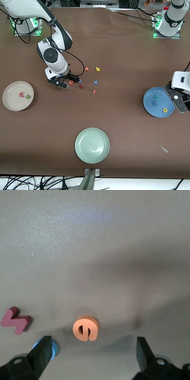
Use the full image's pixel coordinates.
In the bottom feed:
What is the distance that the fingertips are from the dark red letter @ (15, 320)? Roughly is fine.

3 inches

